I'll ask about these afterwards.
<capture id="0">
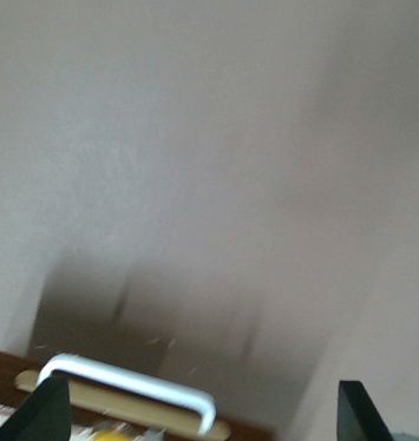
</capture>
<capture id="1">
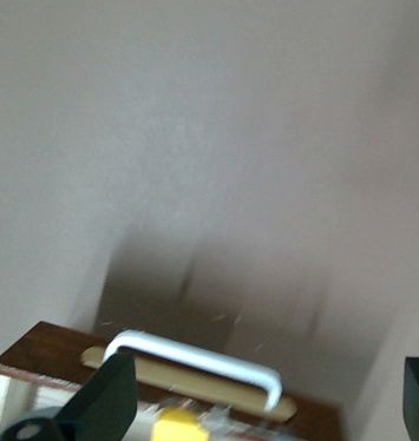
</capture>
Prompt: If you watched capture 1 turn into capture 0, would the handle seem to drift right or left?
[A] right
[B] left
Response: B

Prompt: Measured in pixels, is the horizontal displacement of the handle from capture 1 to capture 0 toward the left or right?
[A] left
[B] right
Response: A

